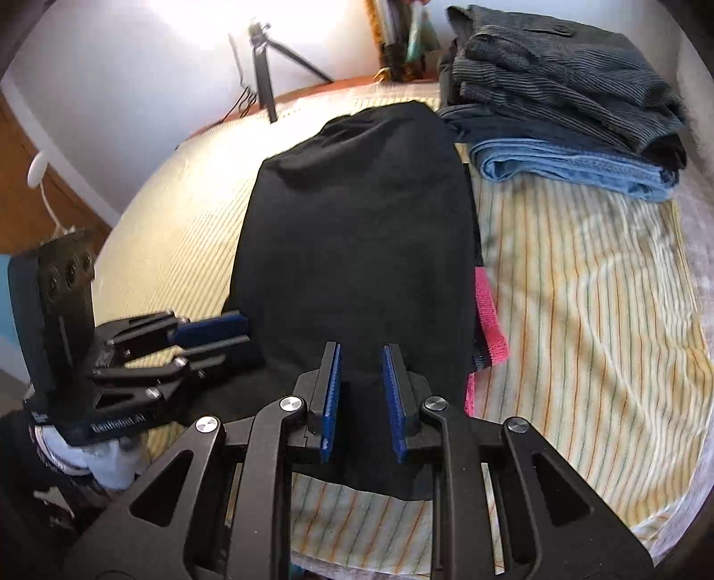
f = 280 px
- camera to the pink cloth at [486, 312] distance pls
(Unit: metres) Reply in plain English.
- From the viewpoint of this photo, the pink cloth at [486, 312] is 0.139 m away.
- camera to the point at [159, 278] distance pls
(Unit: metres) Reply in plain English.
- From the viewpoint of this photo, the point at [159, 278] is 0.274 m away.
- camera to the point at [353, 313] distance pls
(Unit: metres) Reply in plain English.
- From the viewpoint of this photo, the point at [353, 313] is 0.148 m away.
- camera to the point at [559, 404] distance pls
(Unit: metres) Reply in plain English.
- From the viewpoint of this photo, the point at [559, 404] is 0.110 m away.
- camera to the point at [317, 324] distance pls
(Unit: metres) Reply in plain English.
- From the viewpoint of this photo, the point at [317, 324] is 0.154 m away.
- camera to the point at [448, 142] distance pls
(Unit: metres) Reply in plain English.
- From the viewpoint of this photo, the point at [448, 142] is 0.165 m away.
